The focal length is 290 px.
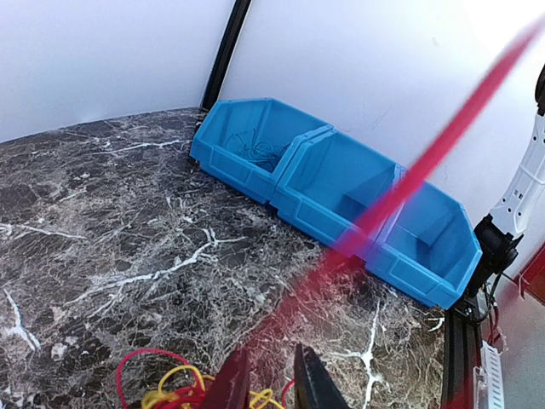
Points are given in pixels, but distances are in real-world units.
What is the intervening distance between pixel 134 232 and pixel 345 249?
27.1 centimetres

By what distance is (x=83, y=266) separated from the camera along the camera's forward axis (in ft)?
0.797

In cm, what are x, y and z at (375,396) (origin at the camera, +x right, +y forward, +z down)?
(10.7, 23.0, 18.6)

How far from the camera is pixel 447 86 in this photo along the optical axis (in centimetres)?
53.0

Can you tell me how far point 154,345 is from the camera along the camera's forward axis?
0.211m

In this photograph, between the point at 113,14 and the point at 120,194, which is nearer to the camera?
the point at 120,194

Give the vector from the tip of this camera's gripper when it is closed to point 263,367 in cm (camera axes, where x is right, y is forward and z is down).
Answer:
(-0.4, 13.7, 8.7)

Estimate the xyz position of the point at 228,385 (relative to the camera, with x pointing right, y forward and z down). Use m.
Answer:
(-0.010, 0.070, 0.049)

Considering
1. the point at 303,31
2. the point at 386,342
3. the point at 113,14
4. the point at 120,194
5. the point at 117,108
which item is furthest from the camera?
the point at 303,31

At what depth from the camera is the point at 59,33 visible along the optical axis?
1.146 feet

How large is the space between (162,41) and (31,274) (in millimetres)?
562

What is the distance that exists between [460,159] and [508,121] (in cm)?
15.5

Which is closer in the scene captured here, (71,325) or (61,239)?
(71,325)

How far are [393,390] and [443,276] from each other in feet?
0.742

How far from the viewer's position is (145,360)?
19.7 centimetres

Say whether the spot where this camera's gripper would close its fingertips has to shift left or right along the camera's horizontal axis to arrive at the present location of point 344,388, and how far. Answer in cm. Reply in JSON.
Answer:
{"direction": "right", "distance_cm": 7.2}

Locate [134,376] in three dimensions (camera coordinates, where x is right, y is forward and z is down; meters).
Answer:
(-0.100, 0.182, 0.130)

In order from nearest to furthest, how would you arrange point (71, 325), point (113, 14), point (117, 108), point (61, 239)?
1. point (71, 325)
2. point (61, 239)
3. point (113, 14)
4. point (117, 108)

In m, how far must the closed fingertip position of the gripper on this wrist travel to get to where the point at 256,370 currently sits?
0.159

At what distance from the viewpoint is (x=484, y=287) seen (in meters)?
0.446

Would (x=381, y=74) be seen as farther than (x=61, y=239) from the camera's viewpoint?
Yes

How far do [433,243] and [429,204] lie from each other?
3.13 inches

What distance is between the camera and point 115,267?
259 mm

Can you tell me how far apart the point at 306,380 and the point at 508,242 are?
450mm

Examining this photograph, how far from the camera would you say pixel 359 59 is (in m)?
0.608

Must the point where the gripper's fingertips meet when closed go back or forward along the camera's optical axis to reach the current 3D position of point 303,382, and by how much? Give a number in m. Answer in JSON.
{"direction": "back", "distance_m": 0.023}

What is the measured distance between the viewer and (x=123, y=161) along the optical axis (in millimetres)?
415
